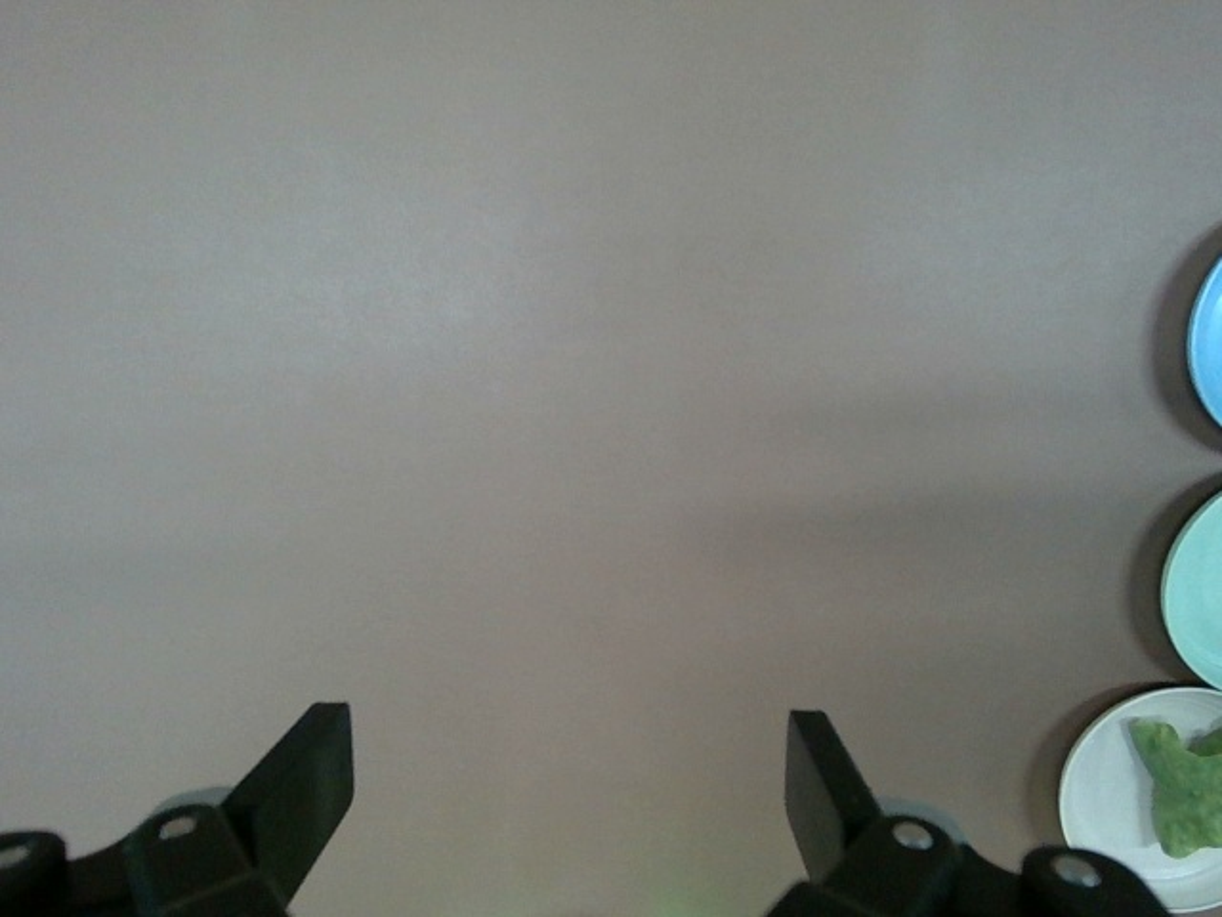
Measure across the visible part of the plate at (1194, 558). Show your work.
Actual size ≈ 12.7 cm
Edges: (1192, 516), (1192, 669)
Size in the image = 669 − 516 = 153 px
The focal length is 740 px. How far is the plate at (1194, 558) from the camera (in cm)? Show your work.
Depth = focal length × actual size / size in the image = 740 × 12.7 / 153 = 61.4 cm
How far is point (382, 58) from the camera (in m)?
0.546
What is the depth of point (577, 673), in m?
0.631
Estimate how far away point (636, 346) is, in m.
0.580
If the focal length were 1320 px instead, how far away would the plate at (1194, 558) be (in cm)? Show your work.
Depth = focal length × actual size / size in the image = 1320 × 12.7 / 153 = 109.6 cm
